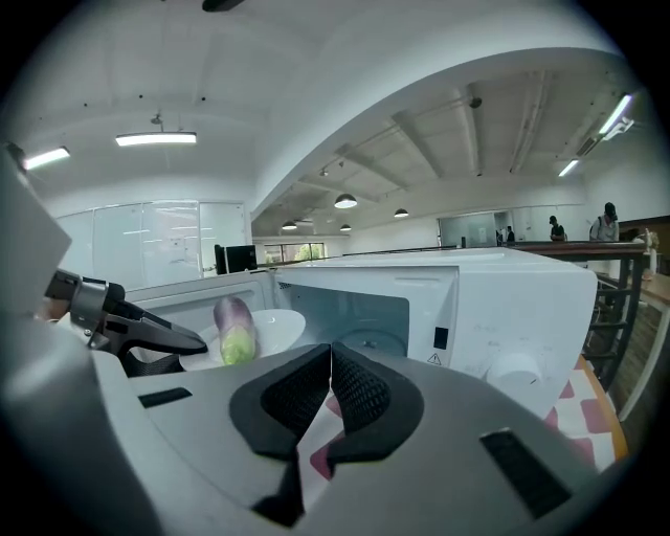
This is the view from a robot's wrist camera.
Check the photo: how much farther is point 209,171 than point 292,378 in centimetres?
Around 252 centimetres

Need to know the nearer one: point 277,271 or point 241,131.
Point 277,271

distance from point 220,207 to point 292,378 in centimetres?
Around 395 centimetres

what depth is point 258,158 at
(Unit: centimetres)
Around 275 centimetres

Tell me the distance from the viewpoint to point 242,170. (Unit: centimetres)
Around 302 centimetres

Please tell me the depth of point 220,207 as seen from the camera. (Unit: centimetres)
Around 289 centimetres

Give an estimate of the distance between point 258,158 and point 277,271. (Unit: centimetres)
Around 361 centimetres

